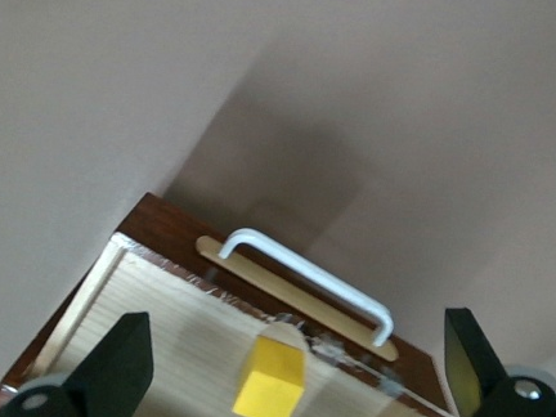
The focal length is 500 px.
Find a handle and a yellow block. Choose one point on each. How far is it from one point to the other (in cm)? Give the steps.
Handle: pixel (242, 237), depth: about 40.7 cm
Yellow block: pixel (270, 389), depth: about 42.9 cm
Difference in the image plane: about 13.8 cm
Depth difference = 42.9 - 40.7 = 2.2 cm
Distance = sqrt(difference in the image plane^2 + depth difference^2) = sqrt(13.8^2 + 2.2^2) = 14.0 cm
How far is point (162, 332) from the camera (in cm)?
46.6
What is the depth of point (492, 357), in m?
0.12
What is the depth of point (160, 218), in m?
0.41
